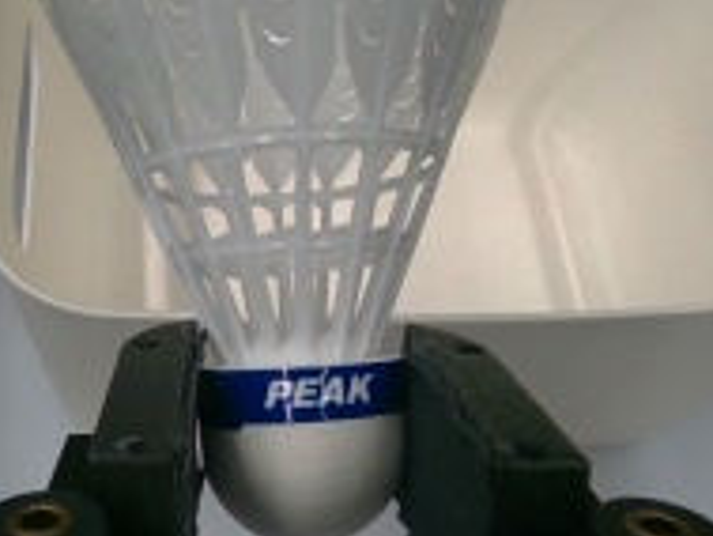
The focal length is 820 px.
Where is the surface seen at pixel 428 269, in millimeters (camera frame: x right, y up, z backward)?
(30, -1, -371)

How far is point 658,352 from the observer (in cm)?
23.5

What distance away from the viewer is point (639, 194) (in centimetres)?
37.7

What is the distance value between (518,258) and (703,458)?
0.363 feet

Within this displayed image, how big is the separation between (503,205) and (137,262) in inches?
6.67

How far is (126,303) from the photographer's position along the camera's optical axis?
330 mm

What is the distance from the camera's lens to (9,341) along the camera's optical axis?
12.46 inches

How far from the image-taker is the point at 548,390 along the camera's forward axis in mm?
254

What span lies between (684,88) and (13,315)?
11.17 inches

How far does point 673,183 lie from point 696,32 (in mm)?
58

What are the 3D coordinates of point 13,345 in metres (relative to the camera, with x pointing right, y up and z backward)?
(-0.140, -0.031, -0.316)

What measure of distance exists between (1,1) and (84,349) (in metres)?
0.103

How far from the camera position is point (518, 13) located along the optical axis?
37.8 cm

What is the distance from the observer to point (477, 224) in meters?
0.388

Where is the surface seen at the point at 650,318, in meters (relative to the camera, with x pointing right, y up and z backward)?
(0.069, -0.013, -0.209)

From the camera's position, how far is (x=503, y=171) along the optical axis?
40.5 centimetres

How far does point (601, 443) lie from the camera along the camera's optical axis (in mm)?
338

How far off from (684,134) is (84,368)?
25.5 centimetres
